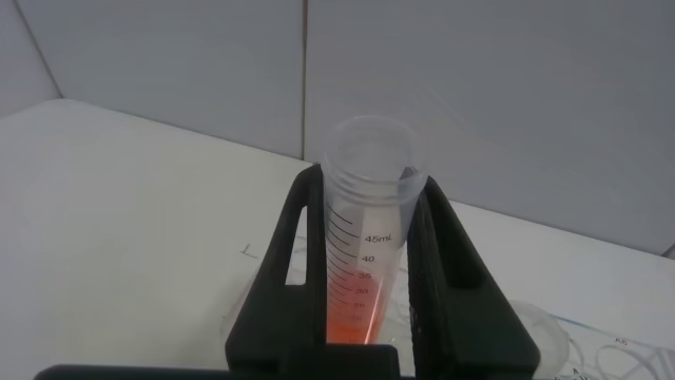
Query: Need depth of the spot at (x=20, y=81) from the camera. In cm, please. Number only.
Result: 44.7
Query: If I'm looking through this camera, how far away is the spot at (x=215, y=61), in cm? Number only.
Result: 39.4
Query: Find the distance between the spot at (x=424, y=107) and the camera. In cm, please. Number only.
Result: 34.4
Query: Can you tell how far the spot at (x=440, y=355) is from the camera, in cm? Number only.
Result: 6.9
